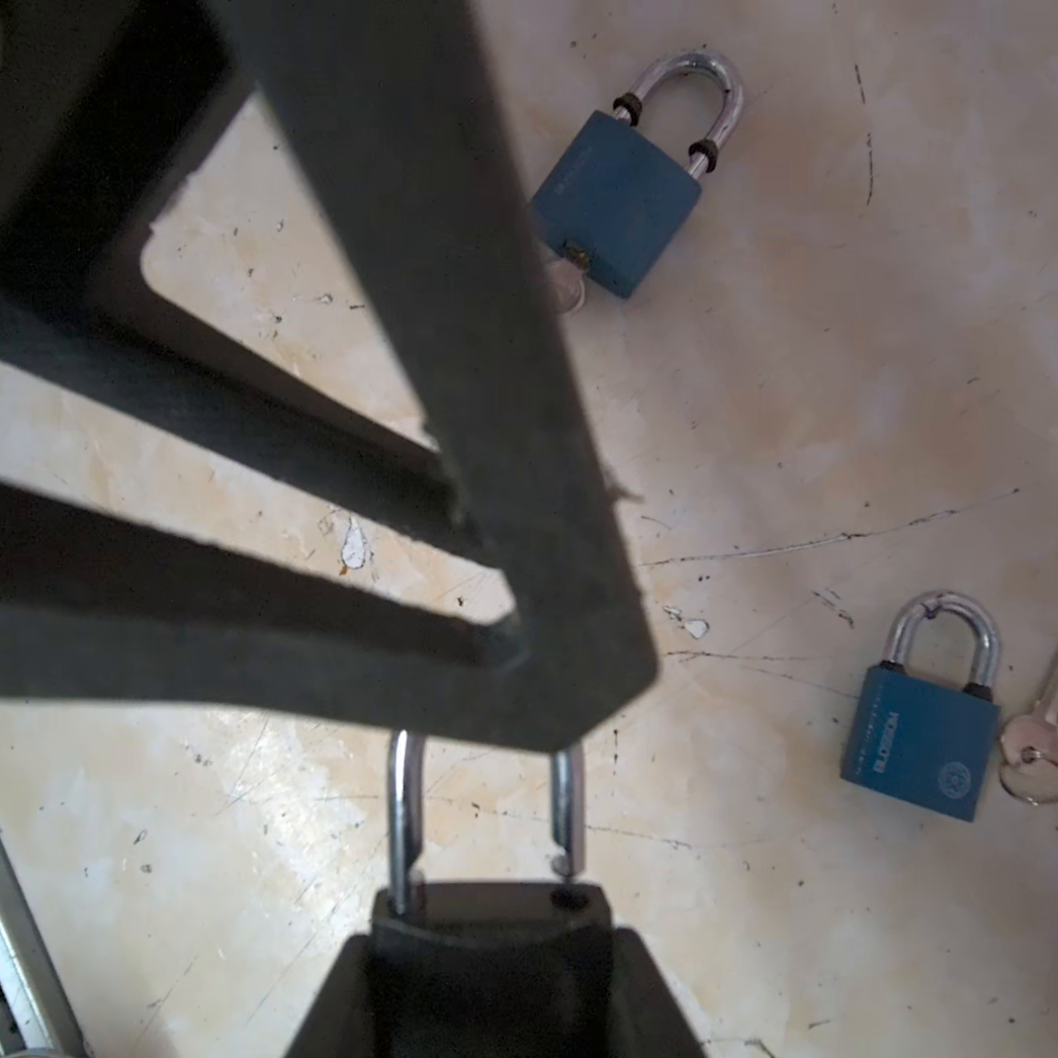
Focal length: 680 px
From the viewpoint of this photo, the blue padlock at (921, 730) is 20.3 cm away.
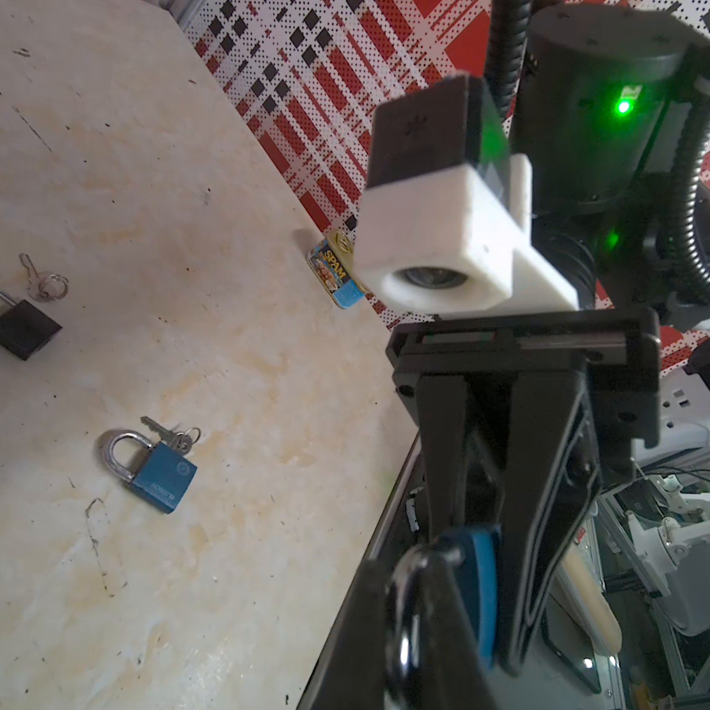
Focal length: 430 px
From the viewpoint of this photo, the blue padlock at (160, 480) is 30.8 cm away.
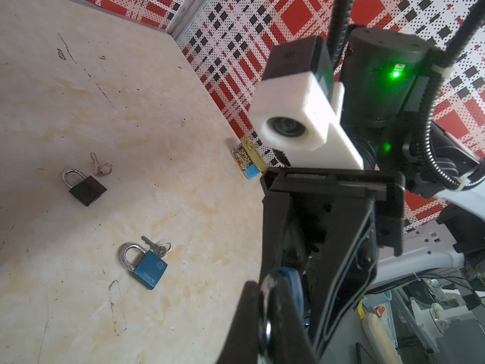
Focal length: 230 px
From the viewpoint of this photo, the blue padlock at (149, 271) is 31.3 cm away.
